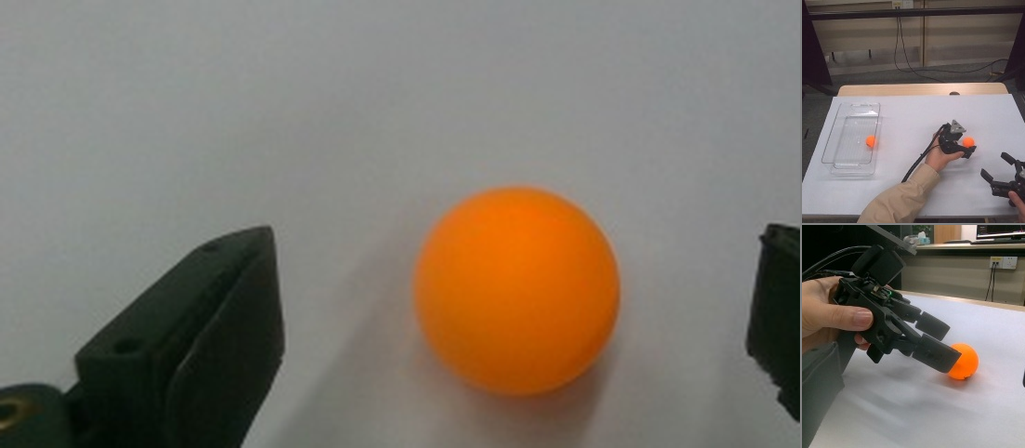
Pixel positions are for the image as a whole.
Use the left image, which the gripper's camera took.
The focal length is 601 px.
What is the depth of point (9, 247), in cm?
13.5
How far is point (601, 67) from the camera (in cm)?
20.3
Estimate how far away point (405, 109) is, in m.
0.179
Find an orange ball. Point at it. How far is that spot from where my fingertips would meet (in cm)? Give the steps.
Where the fingertips would meet: at (509, 255), depth ≈ 11.2 cm
Orange ball: at (518, 291), depth ≈ 10.2 cm
Ahead = object depth - fingertip depth = 10.2 - 11.2 = -1.0 cm
Right of the fingertips ≈ 0.1 cm
Down from the fingertips ≈ 0.5 cm
Total distance = √(ahead² + right² + down²) = √((-1.0)² + 0.1² + 0.5²) = 1.1 cm
